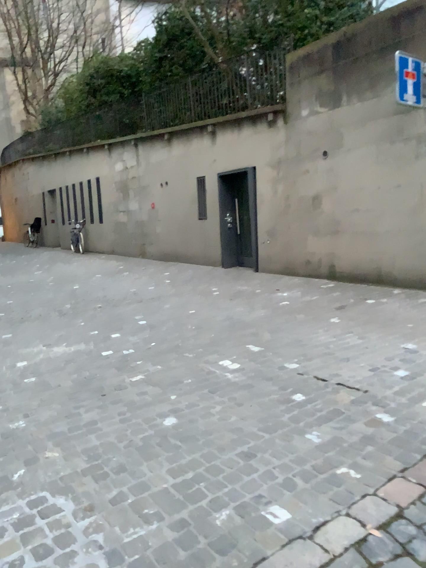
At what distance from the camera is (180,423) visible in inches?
111

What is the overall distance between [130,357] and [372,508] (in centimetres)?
268

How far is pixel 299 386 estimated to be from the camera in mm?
3211

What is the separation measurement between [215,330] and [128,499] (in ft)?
8.97

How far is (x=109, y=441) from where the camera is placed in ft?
8.79

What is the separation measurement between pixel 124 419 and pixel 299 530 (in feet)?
4.70

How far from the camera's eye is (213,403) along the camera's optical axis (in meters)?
3.07

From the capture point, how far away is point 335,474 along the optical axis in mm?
2186

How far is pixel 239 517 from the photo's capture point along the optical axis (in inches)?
76.5

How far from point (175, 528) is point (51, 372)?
243 cm

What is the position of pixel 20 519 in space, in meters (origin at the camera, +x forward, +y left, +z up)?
(2.06, 0.84, -1.06)

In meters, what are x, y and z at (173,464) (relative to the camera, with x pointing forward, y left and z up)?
(2.38, 0.20, -0.95)

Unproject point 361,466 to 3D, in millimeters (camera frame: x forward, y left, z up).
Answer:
(2238, -715, -899)

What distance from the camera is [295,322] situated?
15.8 feet

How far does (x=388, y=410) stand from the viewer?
2.75 m

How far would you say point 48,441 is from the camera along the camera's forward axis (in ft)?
9.05

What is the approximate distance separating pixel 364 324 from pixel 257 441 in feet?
7.72
